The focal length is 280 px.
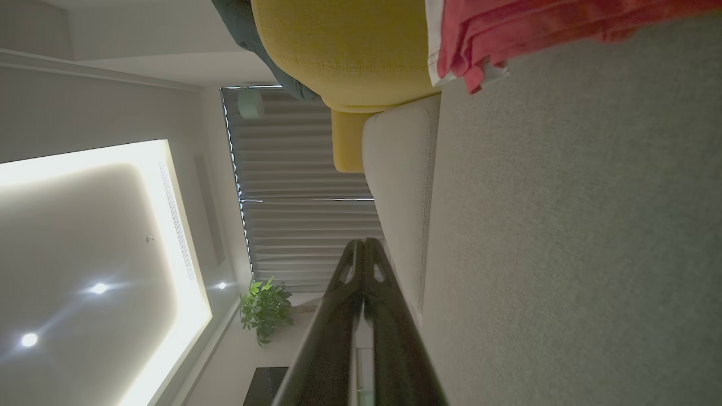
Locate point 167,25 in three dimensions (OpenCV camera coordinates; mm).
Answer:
(-1128, -1164, 1551)

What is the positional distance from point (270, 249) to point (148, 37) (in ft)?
9.970

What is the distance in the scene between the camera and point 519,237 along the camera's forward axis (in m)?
0.190

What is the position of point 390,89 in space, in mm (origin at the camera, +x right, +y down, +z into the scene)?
(62, -290, 589)

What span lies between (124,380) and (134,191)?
1.611 m

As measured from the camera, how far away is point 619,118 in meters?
0.119

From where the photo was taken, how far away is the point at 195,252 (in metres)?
3.317

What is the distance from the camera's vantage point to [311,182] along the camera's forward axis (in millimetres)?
3903

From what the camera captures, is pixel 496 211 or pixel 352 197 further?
pixel 352 197

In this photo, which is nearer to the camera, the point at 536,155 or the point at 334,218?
the point at 536,155

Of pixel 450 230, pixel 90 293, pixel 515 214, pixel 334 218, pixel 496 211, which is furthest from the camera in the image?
pixel 334 218

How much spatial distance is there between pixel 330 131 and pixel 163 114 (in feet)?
6.076

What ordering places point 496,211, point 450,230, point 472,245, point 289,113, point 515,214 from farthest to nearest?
point 289,113 > point 450,230 > point 472,245 > point 496,211 > point 515,214

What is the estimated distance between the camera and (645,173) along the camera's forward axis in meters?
0.110

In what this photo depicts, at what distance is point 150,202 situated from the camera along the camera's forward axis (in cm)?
259.9

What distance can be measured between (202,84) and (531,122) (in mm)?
3969

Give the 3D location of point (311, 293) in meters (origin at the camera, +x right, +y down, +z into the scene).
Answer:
(-0.792, 1.080, 4.420)

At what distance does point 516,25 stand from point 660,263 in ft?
0.356

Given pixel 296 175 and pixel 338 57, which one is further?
pixel 296 175

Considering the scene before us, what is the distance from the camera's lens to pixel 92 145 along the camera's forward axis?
2017mm

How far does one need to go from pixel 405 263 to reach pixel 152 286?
2853mm

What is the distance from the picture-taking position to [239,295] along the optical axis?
4469 mm

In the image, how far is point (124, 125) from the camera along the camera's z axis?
7.599 feet
